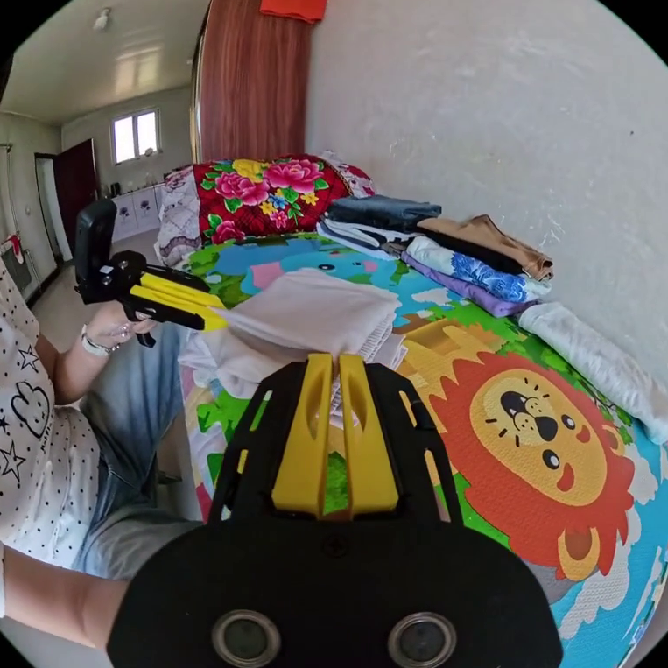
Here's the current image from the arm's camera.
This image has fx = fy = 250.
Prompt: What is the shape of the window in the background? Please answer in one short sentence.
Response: The window is rectangular.

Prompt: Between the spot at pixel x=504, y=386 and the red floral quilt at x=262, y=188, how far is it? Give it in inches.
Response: 45 inches

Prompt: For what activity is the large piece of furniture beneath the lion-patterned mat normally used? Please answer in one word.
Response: Sleeping

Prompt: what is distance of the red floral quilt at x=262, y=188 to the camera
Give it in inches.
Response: 38 inches

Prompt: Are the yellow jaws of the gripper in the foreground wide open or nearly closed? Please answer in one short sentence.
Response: The jaws of the foreground gripper are nearly closed, with only a narrow gap between them.

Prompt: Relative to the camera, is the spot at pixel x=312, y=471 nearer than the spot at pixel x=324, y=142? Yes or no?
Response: yes

